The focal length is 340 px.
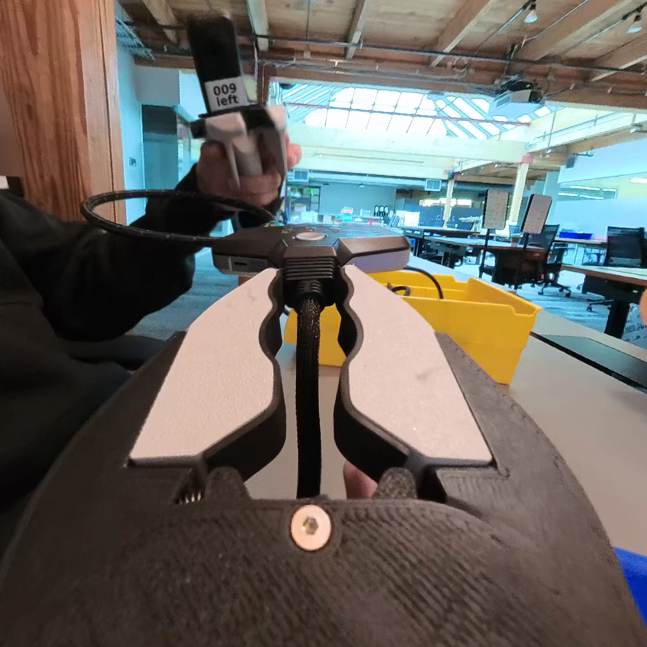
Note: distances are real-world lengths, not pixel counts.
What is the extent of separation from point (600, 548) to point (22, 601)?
3.29 inches

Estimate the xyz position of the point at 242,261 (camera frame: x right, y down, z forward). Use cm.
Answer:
(-4.0, -3.1, 16.0)

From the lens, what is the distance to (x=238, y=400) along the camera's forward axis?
0.075 m

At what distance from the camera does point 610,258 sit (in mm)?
4069

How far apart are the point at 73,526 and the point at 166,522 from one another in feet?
0.054

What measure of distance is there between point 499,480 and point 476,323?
0.367 m

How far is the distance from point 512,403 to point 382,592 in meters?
0.048

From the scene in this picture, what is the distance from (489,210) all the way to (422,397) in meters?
3.188

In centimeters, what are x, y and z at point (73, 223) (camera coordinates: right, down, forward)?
(-34.0, -13.8, 43.3)

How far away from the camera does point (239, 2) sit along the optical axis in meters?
3.745

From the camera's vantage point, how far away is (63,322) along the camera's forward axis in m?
0.395

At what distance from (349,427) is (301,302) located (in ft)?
0.206

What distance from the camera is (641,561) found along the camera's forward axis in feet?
0.324

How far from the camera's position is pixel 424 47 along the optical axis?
181.88 inches

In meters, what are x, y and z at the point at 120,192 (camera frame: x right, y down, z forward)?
(-0.192, -0.125, 0.299)

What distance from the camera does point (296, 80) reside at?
15.117 feet

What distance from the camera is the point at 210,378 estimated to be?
80 mm

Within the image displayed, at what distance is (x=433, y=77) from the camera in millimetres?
4714
